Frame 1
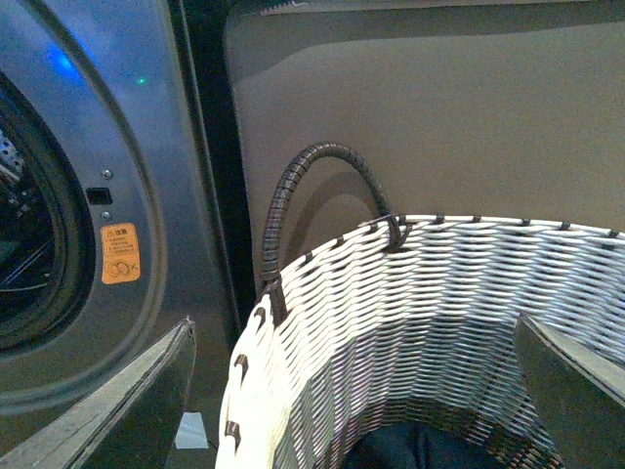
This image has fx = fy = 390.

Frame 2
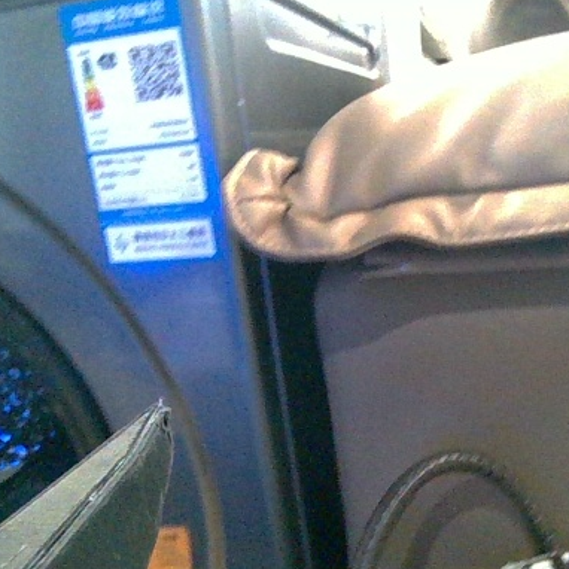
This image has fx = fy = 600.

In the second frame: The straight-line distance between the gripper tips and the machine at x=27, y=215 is 0.302 m.
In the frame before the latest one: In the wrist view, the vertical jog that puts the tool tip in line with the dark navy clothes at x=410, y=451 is 0.387 m down.
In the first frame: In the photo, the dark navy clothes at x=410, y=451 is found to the right of the gripper.
